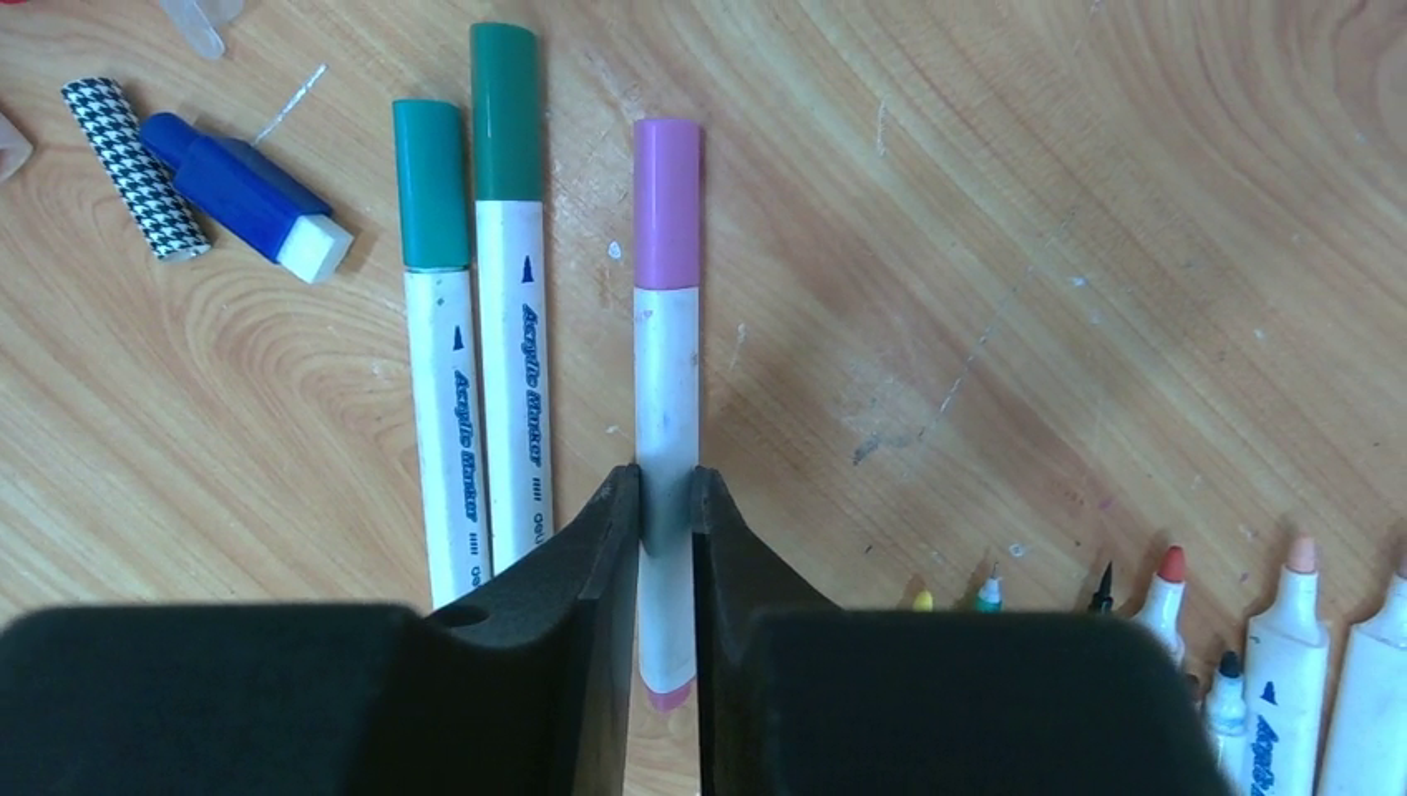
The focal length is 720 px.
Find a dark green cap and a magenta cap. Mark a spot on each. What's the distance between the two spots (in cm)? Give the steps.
Dark green cap: at (500, 42), depth ≈ 12.6 cm
Magenta cap: at (666, 136), depth ≈ 12.8 cm
Difference in the image plane ≈ 3.4 cm
Depth difference = 12.8 - 12.6 = 0.2 cm
Total distance = sqrt(difference in the image plane^2 + depth difference^2) = sqrt(3.4^2 + 0.2^2) = 3.4 cm
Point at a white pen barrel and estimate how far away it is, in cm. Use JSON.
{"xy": [666, 307], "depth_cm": 13.3}
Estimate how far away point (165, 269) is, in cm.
15.2
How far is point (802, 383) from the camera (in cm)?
14.5
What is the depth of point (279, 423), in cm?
15.9
